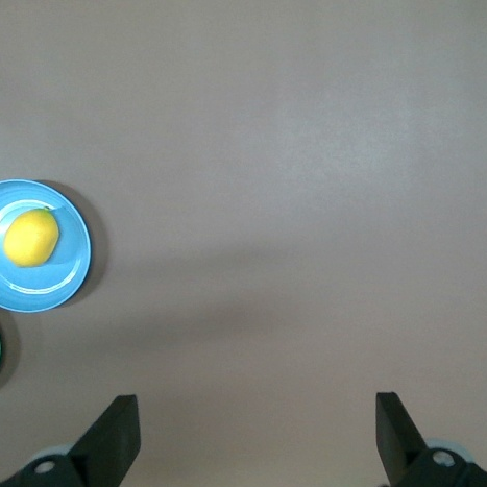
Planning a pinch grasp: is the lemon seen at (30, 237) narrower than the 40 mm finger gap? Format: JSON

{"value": false}

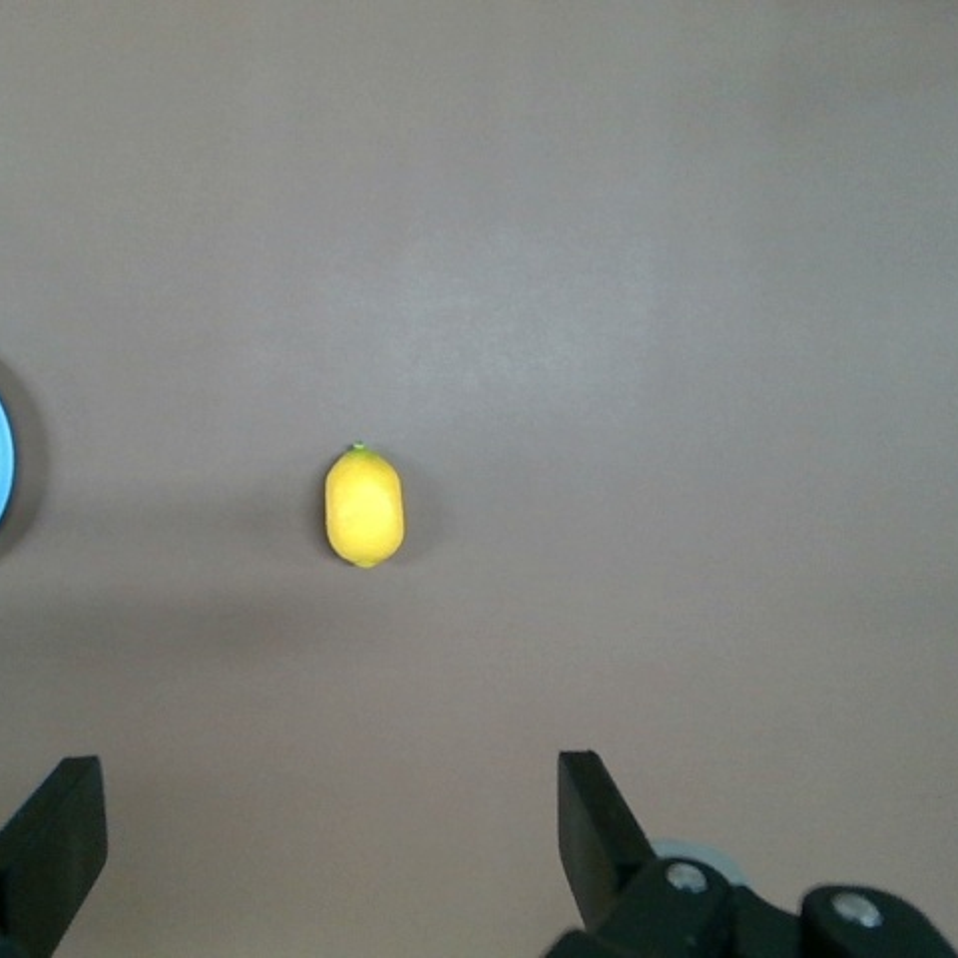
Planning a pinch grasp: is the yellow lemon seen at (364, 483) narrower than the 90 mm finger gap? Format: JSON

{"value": true}

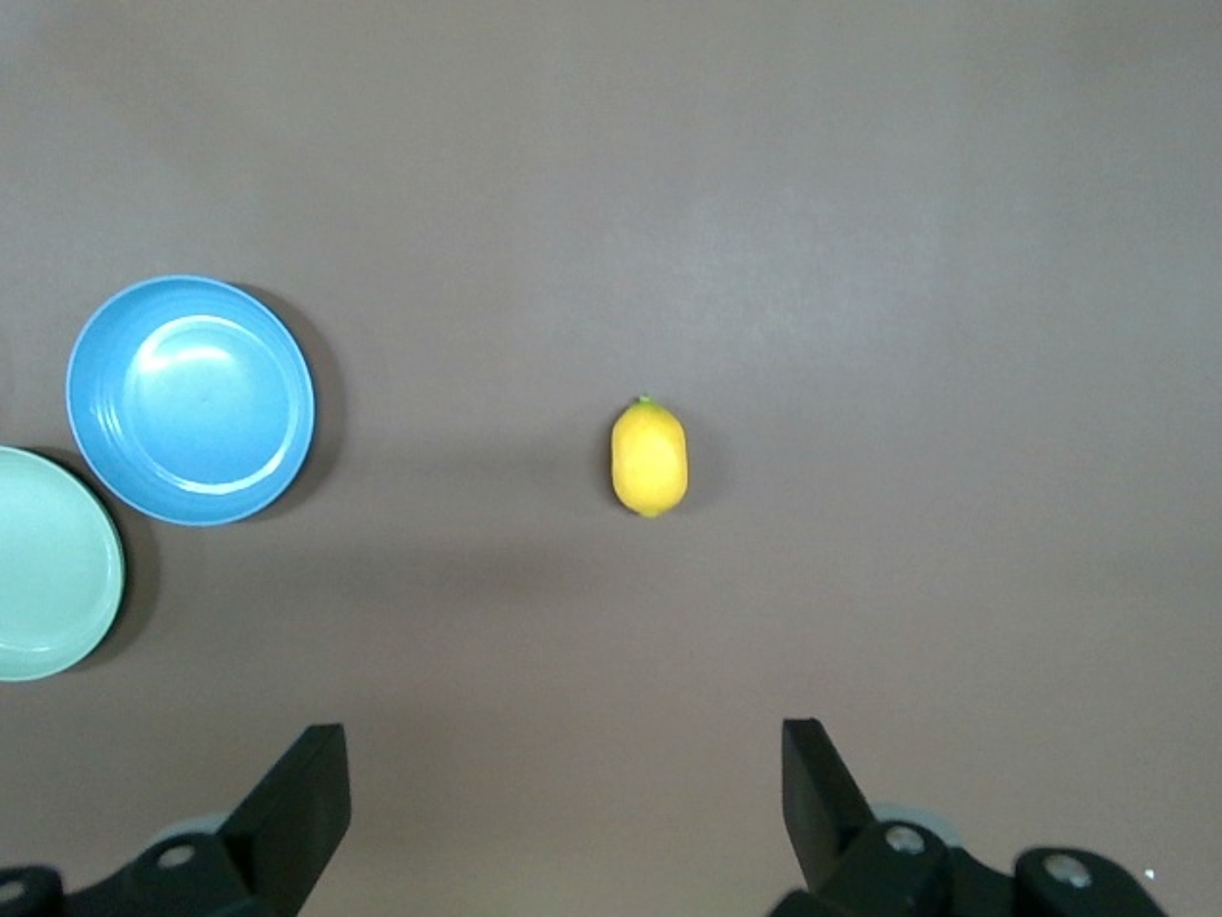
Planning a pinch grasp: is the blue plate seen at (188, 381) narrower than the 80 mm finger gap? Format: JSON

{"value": false}

